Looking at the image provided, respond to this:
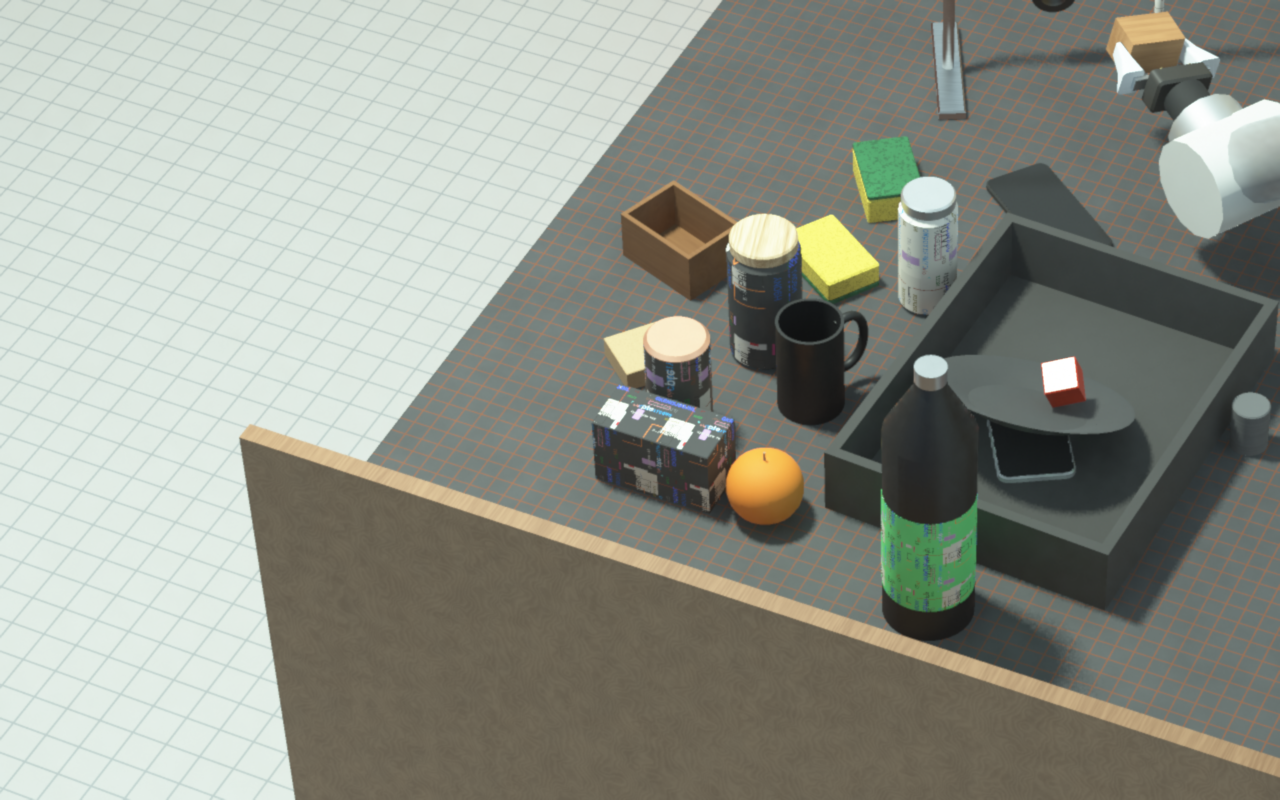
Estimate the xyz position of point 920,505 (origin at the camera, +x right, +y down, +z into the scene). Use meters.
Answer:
(0.256, 0.096, 3.590)

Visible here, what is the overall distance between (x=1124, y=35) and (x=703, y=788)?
966 millimetres

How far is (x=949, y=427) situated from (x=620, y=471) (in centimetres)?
43.8

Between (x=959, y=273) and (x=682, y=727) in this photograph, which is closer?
(x=682, y=727)

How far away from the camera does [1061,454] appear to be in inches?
152.39

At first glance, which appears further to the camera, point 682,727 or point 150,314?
point 150,314

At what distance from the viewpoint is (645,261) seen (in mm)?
4105

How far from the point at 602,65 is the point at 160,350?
0.839 m

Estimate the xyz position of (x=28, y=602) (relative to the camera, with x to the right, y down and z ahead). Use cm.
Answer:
(-77.7, 25.7, 500.7)

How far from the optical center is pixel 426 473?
3905mm

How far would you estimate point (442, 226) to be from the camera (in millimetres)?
5511

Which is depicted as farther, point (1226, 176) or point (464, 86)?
point (464, 86)

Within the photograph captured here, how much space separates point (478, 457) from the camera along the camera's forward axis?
12.857ft

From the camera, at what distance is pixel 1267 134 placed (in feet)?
12.804

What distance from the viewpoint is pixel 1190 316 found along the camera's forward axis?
13.075 ft

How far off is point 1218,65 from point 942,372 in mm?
943

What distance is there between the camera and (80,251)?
5.505m
